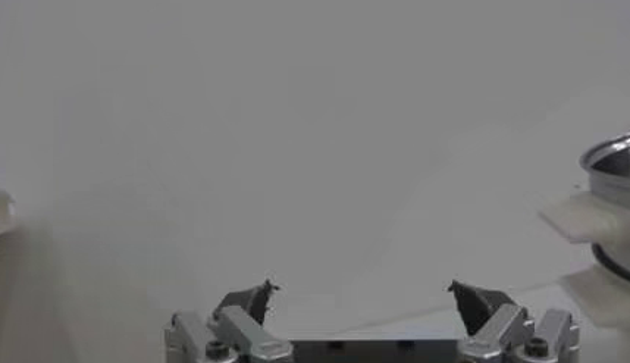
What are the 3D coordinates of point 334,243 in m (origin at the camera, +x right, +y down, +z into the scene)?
(0.027, 0.086, 0.674)

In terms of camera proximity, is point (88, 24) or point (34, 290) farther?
point (34, 290)

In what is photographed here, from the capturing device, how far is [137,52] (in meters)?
0.622

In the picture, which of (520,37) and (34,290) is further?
(34,290)

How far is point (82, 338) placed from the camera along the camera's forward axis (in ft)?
2.343

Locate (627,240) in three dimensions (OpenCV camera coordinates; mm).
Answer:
(204, 38, 304)

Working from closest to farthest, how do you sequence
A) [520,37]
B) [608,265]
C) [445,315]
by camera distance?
[608,265], [520,37], [445,315]

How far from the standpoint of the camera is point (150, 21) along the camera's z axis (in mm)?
614

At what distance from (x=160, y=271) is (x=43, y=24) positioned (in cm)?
35.2

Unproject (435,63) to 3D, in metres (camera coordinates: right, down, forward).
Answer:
(0.156, -0.152, 0.617)

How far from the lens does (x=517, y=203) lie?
65.4 cm

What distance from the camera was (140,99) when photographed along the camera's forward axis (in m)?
0.634

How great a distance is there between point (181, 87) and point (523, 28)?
1.463ft

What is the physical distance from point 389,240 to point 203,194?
0.263 metres

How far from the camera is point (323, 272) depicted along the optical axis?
0.684m

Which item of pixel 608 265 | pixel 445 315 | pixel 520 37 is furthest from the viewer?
pixel 445 315

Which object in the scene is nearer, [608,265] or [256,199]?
[608,265]

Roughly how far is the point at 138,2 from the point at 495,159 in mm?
503

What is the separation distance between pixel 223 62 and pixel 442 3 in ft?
0.943

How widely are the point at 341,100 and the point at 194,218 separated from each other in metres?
0.255

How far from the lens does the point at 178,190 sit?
0.660m

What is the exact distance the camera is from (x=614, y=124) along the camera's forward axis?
627mm

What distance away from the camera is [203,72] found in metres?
0.626
